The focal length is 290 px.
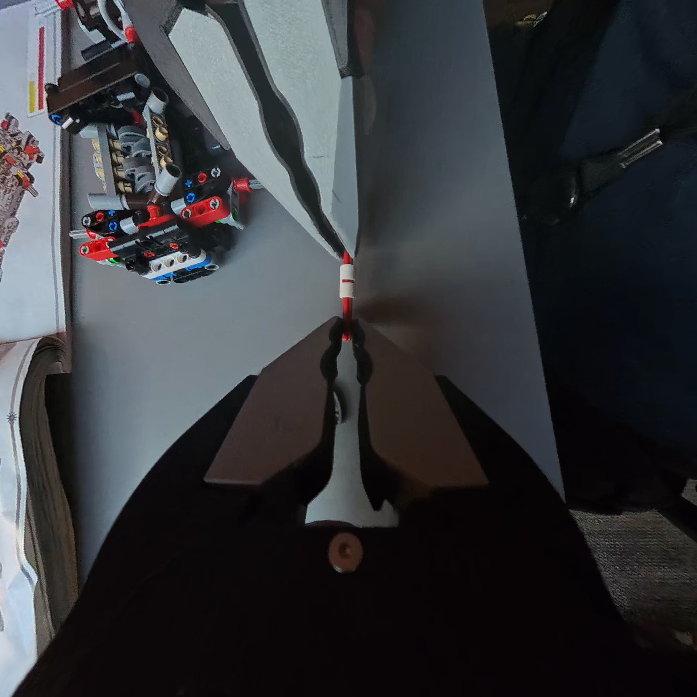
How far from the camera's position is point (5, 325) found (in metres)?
0.20

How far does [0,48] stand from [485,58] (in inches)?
13.35

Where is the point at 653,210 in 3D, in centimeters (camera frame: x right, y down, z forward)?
(13.9, -6.3, 13.3)

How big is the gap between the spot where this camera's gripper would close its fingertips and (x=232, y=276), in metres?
0.08

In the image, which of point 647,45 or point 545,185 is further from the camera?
point 545,185

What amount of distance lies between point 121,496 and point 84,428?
50mm

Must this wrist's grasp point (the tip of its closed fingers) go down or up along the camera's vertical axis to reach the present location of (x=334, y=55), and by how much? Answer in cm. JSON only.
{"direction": "up", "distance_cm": 7.6}

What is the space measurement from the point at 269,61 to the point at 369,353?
10.4 centimetres

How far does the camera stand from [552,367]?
0.716 ft

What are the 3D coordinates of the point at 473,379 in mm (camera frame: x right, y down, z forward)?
(62, 15, 145)

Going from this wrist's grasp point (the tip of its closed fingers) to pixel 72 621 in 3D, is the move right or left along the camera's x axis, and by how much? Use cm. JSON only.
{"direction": "left", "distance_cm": 4.3}

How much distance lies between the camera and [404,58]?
0.16m

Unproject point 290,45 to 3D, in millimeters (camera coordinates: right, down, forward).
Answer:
(-18, -96, 93)

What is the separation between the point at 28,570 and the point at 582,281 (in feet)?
1.12

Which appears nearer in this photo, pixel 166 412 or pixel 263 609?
pixel 263 609

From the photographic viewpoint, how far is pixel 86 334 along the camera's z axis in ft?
0.62

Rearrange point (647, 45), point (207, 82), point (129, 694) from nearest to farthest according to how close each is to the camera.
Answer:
1. point (129, 694)
2. point (207, 82)
3. point (647, 45)

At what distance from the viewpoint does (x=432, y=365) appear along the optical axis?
14.9 centimetres

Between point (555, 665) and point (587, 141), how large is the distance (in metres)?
0.21

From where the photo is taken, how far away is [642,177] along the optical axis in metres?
0.13

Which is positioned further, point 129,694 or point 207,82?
point 207,82

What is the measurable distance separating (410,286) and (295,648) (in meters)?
0.14

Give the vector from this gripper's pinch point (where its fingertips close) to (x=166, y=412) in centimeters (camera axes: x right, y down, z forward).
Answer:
(-10.8, 5.3, 2.2)

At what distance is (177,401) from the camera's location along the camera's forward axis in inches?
6.84

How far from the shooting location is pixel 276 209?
0.558 ft

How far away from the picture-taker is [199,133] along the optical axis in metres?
0.17

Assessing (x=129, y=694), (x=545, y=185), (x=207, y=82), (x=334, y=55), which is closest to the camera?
(x=129, y=694)
